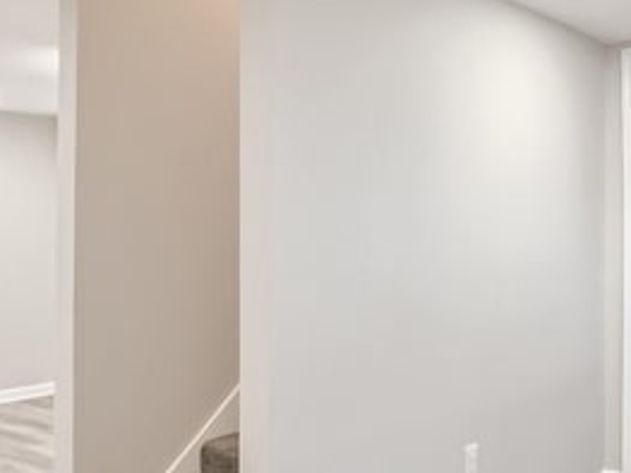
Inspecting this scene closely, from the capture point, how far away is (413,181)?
2.72 m

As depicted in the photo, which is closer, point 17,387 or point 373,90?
point 373,90

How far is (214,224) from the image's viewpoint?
3.46 meters

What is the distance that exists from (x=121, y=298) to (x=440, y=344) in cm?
123

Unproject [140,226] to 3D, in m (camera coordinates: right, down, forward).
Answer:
(-0.67, -0.04, 3.19)

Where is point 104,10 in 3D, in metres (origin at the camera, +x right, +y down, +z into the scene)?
(-0.77, -0.84, 3.06)

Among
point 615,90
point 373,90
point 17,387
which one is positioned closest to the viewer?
point 373,90

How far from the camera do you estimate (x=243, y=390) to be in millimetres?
2311

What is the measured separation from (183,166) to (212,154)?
0.52 feet

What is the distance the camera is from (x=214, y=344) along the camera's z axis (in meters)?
3.47

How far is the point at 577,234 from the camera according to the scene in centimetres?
372

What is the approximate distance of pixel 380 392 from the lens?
2590 millimetres

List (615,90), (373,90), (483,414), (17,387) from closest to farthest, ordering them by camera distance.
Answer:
(373,90)
(483,414)
(615,90)
(17,387)

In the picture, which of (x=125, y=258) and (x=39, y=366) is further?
(x=39, y=366)

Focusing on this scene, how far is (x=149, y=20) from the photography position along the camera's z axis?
319cm

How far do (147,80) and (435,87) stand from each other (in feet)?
3.76

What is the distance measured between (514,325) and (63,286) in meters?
1.78

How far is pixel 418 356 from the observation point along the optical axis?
9.01 ft

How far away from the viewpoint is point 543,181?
345cm

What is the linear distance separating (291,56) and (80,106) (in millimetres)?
1057

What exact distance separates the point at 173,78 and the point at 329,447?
5.45 feet

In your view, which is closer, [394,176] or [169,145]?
[394,176]

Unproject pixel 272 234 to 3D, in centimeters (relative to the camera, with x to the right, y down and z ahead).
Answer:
(-11, -1, 223)
